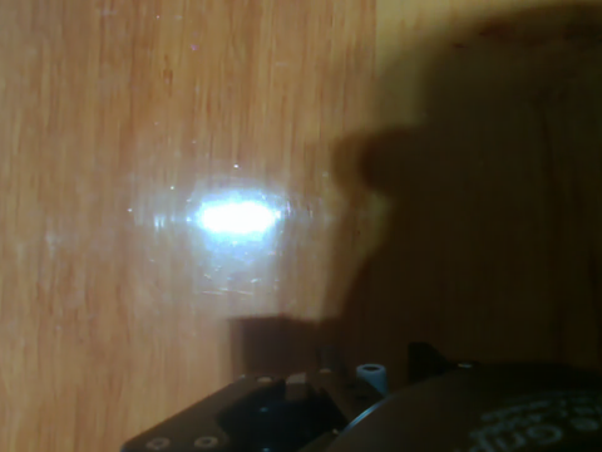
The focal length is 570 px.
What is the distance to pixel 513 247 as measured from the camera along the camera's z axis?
23.0 centimetres

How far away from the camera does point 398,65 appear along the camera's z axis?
227 millimetres

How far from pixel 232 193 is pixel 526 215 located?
0.384ft

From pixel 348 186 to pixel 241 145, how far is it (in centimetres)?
4.6

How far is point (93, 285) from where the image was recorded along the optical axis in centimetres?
22.7

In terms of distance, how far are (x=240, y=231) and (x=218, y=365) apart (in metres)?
0.06

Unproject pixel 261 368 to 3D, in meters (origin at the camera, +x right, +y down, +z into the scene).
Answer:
(-0.016, 0.058, 0.229)

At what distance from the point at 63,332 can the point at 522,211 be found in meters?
0.19

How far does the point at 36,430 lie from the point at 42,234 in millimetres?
80

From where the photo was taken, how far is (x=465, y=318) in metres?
0.23

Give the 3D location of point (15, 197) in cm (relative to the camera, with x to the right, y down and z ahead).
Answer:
(-11.5, -1.1, 22.5)

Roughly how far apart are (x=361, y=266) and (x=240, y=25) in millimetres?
108

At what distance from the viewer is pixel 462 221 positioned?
0.23m

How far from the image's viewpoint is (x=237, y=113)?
0.23 meters

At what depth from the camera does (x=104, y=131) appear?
225 millimetres

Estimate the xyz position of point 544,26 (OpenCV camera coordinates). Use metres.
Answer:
(0.095, -0.078, 0.228)

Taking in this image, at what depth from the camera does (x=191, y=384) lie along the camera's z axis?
9.01 inches

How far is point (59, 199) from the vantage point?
225mm
